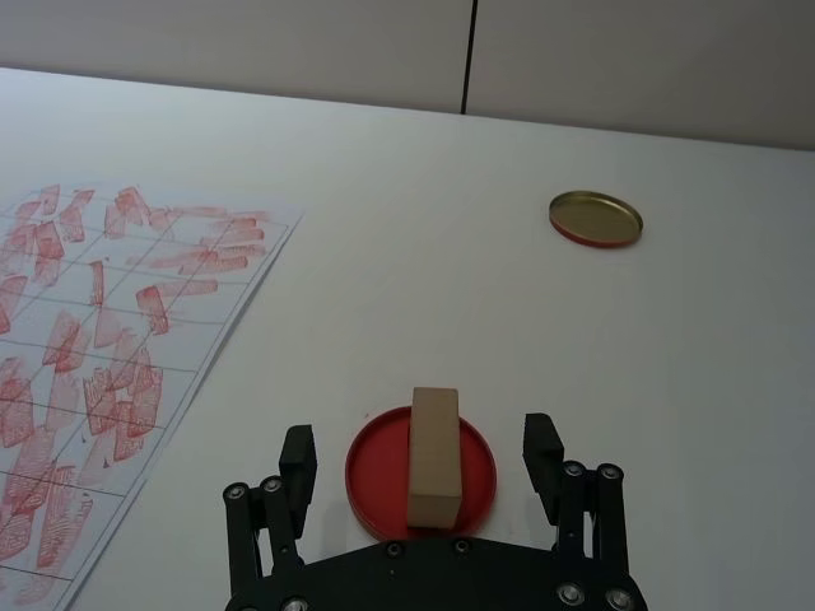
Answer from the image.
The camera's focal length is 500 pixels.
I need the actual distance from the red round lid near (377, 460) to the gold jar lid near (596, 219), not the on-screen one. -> 9 inches
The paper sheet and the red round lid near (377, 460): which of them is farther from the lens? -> the paper sheet
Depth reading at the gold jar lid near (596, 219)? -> 14 inches
